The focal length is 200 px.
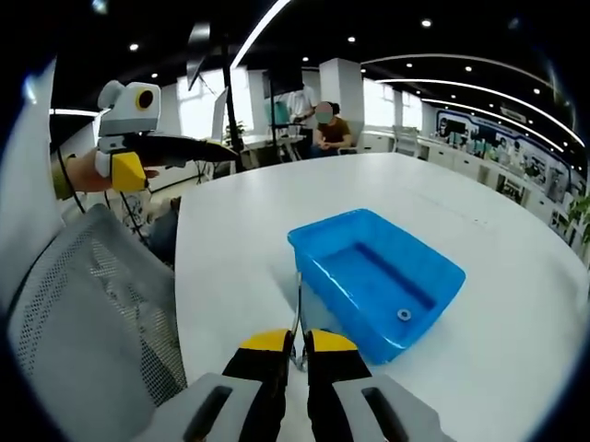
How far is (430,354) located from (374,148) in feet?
11.50

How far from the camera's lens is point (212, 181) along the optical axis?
63.9 centimetres

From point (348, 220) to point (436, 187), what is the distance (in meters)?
0.47

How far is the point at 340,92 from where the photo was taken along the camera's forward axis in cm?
307.1

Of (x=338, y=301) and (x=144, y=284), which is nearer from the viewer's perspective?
(x=338, y=301)

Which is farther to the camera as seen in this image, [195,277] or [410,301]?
[195,277]

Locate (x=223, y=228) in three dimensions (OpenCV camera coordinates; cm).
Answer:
(-13.8, -1.3, 34.3)

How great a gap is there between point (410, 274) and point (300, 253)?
0.13 meters

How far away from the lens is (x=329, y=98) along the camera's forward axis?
11.041 ft

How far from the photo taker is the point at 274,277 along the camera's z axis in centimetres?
23.5

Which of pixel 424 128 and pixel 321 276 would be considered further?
pixel 424 128

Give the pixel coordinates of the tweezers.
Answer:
[299,313]

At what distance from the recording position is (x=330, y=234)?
0.24m

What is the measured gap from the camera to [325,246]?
0.25 meters

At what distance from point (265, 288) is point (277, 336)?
0.433ft

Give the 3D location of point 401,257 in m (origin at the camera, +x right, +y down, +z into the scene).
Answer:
(0.125, 0.026, 0.211)

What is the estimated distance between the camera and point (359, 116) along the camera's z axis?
139.74 inches

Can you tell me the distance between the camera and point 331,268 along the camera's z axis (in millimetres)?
237
